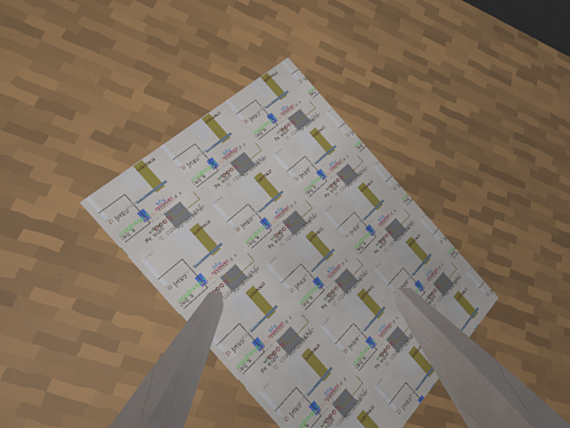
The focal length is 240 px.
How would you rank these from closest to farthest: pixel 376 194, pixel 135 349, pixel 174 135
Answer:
1. pixel 135 349
2. pixel 174 135
3. pixel 376 194

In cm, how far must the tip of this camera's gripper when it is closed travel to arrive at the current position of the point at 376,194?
12.5

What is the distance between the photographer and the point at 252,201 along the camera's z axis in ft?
0.64

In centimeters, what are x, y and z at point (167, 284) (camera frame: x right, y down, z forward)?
(-8.7, 5.3, 17.6)

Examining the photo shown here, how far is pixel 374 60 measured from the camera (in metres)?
0.23

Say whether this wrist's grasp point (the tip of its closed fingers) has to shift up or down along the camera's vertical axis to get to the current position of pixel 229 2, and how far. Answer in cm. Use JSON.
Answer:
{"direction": "up", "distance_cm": 24.0}

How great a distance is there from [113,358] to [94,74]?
21.5cm

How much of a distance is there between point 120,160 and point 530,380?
40.0cm

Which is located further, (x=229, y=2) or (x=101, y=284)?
(x=229, y=2)

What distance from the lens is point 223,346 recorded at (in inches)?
6.94

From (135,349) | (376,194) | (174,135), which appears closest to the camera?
(135,349)

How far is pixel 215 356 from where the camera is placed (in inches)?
6.87

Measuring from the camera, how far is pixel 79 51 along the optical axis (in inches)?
7.41

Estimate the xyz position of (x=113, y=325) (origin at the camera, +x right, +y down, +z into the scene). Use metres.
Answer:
(-0.121, 0.078, 0.167)

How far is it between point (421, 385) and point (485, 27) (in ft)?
1.23

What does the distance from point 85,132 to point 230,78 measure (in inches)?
4.78

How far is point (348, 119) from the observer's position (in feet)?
0.72

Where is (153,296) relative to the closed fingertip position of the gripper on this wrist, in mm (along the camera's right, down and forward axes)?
(-110, 14, 42)

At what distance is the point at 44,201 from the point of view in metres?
0.17

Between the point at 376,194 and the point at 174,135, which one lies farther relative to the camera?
the point at 376,194

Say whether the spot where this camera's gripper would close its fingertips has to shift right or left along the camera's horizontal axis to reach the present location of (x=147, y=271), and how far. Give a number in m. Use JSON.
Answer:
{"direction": "left", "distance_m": 0.115}

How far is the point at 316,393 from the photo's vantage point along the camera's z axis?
0.18 m

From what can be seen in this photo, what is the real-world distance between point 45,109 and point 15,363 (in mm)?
178

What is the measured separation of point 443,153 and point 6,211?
362mm

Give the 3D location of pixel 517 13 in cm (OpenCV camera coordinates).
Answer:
(131.2, -113.1, 133.5)

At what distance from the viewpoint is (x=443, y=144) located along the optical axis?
0.23 metres
